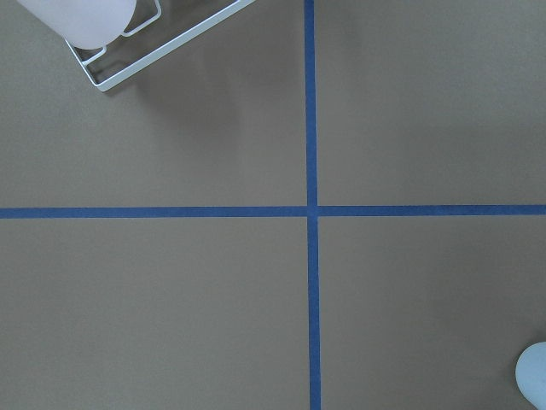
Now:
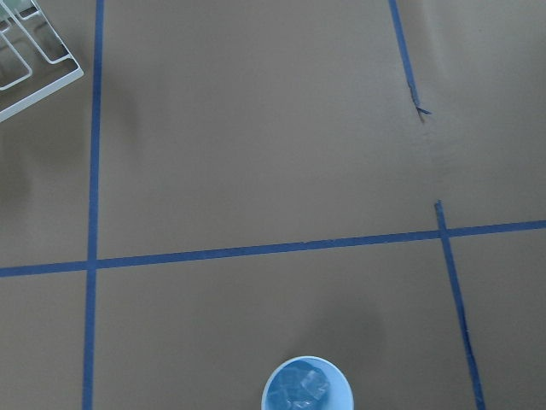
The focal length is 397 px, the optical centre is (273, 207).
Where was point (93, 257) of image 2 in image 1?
[313, 203]
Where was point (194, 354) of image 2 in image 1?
[429, 322]
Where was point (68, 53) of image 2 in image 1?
out of view
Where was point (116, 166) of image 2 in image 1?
[336, 95]
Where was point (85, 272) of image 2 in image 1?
[305, 218]
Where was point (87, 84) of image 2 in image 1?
out of view
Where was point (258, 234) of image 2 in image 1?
[505, 190]
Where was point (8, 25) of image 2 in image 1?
out of view
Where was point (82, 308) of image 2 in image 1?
[303, 260]
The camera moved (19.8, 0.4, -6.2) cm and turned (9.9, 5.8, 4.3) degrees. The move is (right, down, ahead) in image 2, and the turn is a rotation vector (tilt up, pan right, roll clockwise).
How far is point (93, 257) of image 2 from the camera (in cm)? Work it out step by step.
Same point in image 1: (313, 203)
Lens distortion: small
With the camera's turn undone = (313, 203) rotated by (-9.9, -5.8, -4.3) degrees = (275, 270)
Parallax in x = 275 − 93 = 182 px
Pixels from centre = 275 − 273 = 2 px
Depth = (focal length × move right − pixels from centre × move ahead) / parallax = (397 × 19.8 − 2 × (-6.2)) / 182 = (7860.6 − (-12.4)) / 182 = 7873 / 182 = 43.3 cm
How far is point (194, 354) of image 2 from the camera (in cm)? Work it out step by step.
Same point in image 1: (429, 322)
Lens distortion: small
With the camera's turn undone = (429, 322) rotated by (-9.9, -5.8, -4.3) degrees = (403, 384)
Parallax in x = 403 − 194 = 209 px
Pixels from centre = 403 − 273 = 130 px
Depth = (focal length × move right − pixels from centre × move ahead) / parallax = (397 × 19.8 − 130 × (-6.2)) / 209 = (7860.6 − (-806)) / 209 = 8666.6 / 209 = 41.5 cm
